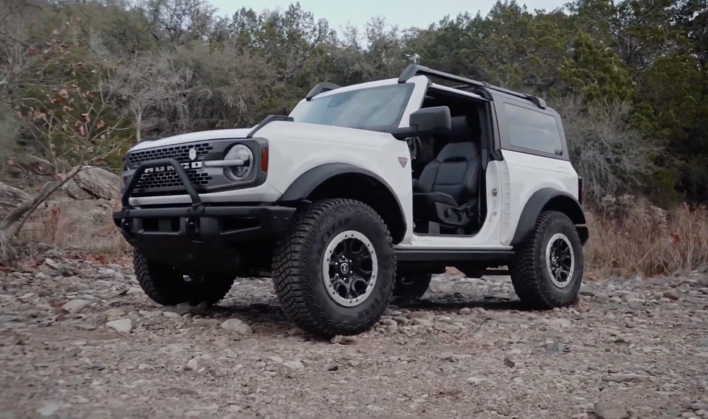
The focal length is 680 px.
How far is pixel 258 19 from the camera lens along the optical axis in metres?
41.2

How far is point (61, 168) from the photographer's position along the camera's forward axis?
866cm

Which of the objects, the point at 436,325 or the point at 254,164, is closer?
the point at 254,164

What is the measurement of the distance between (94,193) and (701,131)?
2219 centimetres

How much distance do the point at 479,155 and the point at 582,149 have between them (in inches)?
740

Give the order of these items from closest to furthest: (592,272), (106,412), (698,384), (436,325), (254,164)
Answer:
(106,412)
(698,384)
(254,164)
(436,325)
(592,272)

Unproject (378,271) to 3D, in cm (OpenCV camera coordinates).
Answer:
(15, 38, 415)

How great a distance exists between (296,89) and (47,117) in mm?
22152

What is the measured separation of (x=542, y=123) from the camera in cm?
637

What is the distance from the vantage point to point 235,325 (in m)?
4.15

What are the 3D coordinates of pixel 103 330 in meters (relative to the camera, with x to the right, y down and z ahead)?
(-1.48, 0.71, 4.01)

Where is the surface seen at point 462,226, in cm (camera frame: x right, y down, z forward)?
(90, 14, 568)

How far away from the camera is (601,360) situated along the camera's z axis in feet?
11.7

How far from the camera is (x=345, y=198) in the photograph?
4348mm

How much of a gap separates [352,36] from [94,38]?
503 inches

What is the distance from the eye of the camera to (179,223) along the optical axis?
391 centimetres

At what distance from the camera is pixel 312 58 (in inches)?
1216

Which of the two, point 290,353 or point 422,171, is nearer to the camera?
point 290,353

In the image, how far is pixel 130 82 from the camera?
25.3m

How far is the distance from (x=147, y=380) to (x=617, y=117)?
23958 mm

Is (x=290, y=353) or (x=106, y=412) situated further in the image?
(x=290, y=353)

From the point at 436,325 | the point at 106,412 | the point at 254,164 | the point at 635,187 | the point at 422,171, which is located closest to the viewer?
the point at 106,412

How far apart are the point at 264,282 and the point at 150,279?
3.06 metres
